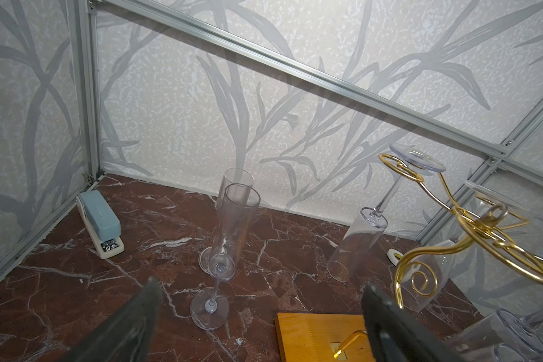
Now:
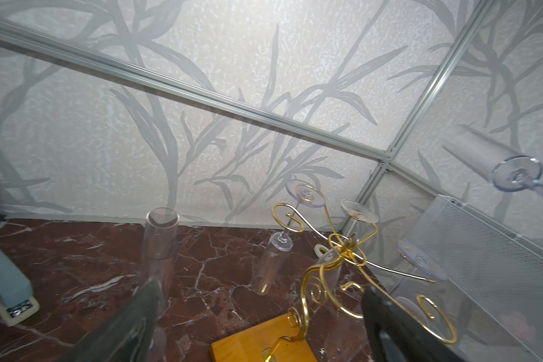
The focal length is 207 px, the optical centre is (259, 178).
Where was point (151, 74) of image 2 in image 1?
[236, 36]
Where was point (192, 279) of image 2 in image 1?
[254, 255]
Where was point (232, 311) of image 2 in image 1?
[295, 297]
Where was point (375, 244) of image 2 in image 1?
[471, 262]
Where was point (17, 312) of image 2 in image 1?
[108, 248]
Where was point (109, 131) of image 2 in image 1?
[190, 99]
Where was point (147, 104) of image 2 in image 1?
[226, 72]
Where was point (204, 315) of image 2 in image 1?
[266, 293]
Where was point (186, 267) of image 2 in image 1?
[248, 242]
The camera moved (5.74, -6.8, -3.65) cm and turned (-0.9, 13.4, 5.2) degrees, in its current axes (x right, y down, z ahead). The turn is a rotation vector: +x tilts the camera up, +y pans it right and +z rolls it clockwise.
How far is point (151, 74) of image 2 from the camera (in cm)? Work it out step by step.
Same point in image 1: (236, 36)
Lens distortion: small, but non-square pixels can throw off triangulation
Estimated depth ≈ 44.7 cm
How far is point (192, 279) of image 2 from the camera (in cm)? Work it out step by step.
Same point in image 1: (254, 255)
Lens distortion: small, but non-square pixels can throw off triangulation
Estimated depth ≈ 53.1 cm
